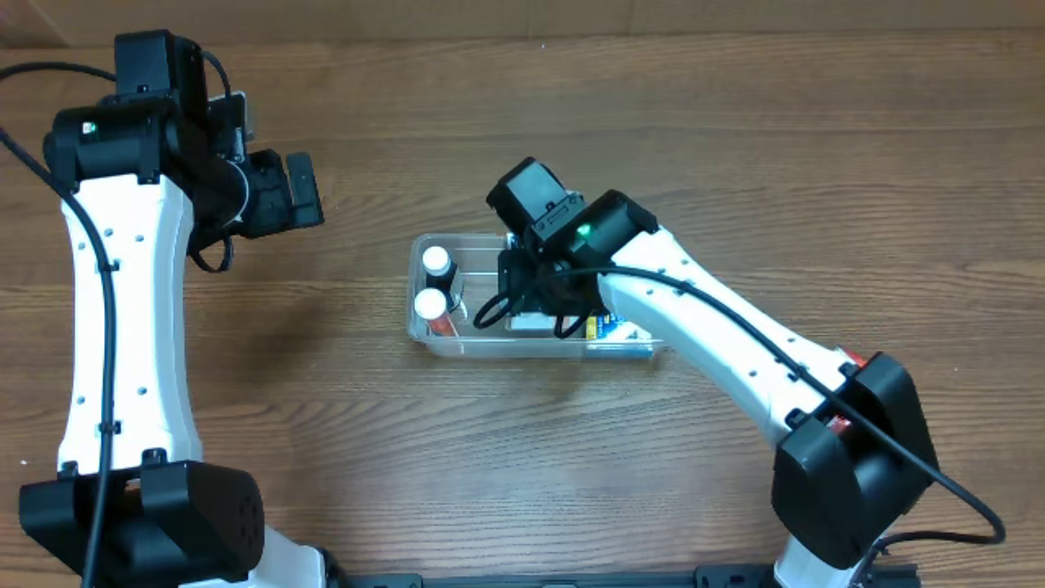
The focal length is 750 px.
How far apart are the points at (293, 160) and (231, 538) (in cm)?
35.1
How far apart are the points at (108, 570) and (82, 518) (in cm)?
3.4
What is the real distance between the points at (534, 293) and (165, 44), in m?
0.381
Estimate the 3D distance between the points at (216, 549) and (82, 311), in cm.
15.8
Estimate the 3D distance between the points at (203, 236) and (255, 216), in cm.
4.9
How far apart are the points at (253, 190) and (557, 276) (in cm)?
27.4
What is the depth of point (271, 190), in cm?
64.1
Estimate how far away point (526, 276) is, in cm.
73.9
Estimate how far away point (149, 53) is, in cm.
52.8
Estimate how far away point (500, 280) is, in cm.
75.5
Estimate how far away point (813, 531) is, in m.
0.477
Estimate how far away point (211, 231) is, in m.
0.642
